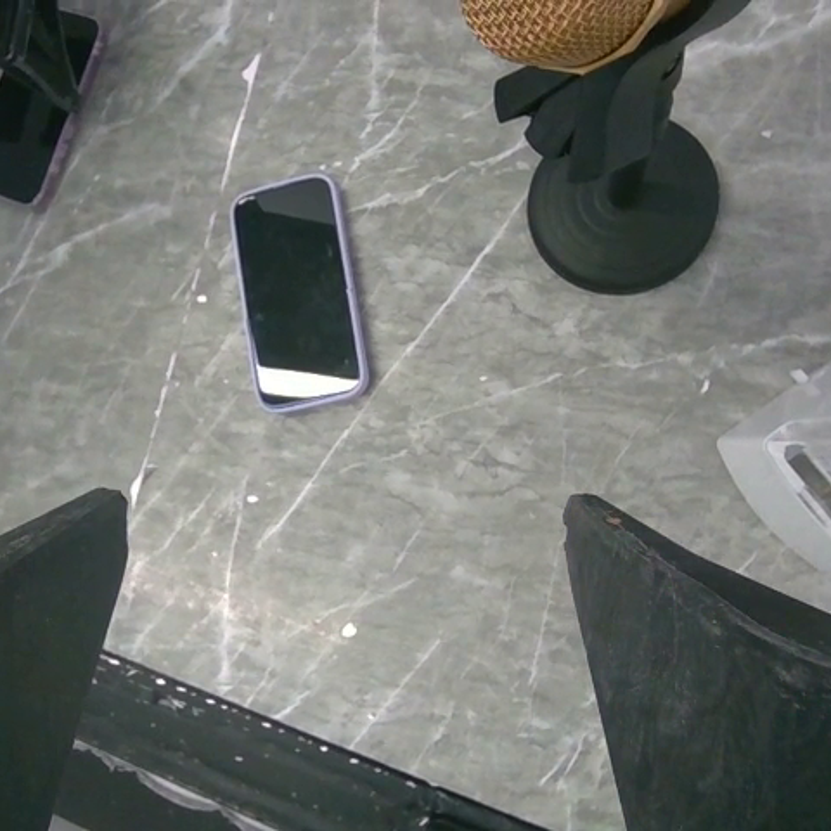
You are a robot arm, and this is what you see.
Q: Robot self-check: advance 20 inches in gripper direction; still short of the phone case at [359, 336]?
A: no
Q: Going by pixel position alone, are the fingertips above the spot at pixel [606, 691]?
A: Yes.
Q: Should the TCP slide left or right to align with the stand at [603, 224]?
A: Horizontally, the stand at [603, 224] is offset from the gripper to the right.
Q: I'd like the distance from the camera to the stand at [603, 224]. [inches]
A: The estimated depth of the stand at [603, 224] from the camera is 17.5 inches.
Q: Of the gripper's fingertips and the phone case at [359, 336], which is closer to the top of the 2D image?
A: The phone case at [359, 336] is closer to the top edge than the gripper's fingertips.
